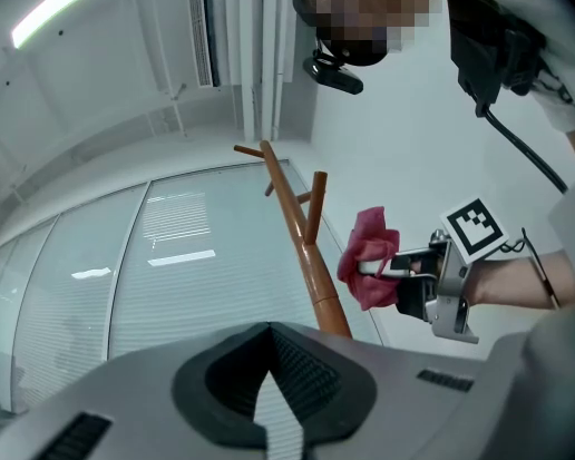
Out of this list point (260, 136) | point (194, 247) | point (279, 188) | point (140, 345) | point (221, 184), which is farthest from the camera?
point (260, 136)

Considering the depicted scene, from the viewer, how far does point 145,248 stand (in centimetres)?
62.6

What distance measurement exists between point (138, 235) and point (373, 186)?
1.258m

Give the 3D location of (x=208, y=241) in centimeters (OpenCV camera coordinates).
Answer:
(-35.3, 4.8, 70.6)

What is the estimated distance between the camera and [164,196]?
85.1 centimetres

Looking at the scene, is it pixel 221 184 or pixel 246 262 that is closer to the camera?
pixel 246 262

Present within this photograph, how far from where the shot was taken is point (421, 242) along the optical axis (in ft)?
2.074

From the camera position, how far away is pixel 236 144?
1289mm

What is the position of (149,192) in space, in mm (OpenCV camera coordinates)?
(-870, -260, 865)

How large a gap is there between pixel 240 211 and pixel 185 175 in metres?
0.534

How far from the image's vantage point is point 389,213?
2.587 feet

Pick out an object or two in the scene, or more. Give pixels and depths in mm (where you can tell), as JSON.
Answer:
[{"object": "wooden pole", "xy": [307, 251], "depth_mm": 211}, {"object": "bare forearm", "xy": [518, 282]}, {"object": "bunched red cloth", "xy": [366, 255], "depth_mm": 211}]

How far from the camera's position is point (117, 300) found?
45.6 centimetres

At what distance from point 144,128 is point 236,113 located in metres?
1.011

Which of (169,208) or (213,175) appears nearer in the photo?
(169,208)

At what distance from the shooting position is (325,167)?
119.2 cm

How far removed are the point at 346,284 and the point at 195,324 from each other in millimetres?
592

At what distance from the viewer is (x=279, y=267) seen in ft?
2.204
